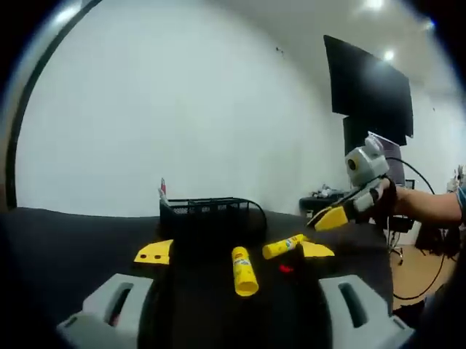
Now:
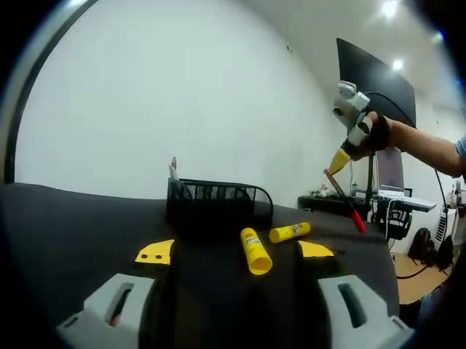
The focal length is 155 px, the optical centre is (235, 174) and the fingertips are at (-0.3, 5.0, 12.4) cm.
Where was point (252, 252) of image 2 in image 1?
[239, 275]
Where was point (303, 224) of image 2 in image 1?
[298, 236]
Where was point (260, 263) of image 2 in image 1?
[247, 285]
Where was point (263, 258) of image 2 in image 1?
[249, 282]
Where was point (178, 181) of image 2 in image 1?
[167, 205]
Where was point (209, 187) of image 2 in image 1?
[200, 207]
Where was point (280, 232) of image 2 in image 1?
[272, 248]
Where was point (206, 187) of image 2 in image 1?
[197, 207]
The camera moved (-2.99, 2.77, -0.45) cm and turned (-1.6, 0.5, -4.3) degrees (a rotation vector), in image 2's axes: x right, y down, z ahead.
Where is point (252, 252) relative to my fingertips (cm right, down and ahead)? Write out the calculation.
In image 1: (239, 275)
Lens distortion: too large to triangulate
Depth by eye ≈ 18.6 cm
Right of the camera ≈ 2.3 cm
Down from the camera ≈ 10.4 cm
Offset = (right, down, depth) - fingertips = (2.3, 10.4, 18.6) - (-0.3, 5.0, 12.4) = (2.6, 5.4, 6.2) cm
Would closing now pinch that exact spot? no
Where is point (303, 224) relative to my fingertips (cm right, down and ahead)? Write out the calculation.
In image 1: (298, 236)
Lens distortion: too large to triangulate
Depth by eye ≈ 32.3 cm
Right of the camera ≈ 16.0 cm
Down from the camera ≈ 11.8 cm
Offset = (right, down, depth) - fingertips = (16.0, 11.8, 32.3) - (-0.3, 5.0, 12.4) = (16.3, 6.8, 19.9) cm
Would closing now pinch that exact spot? no
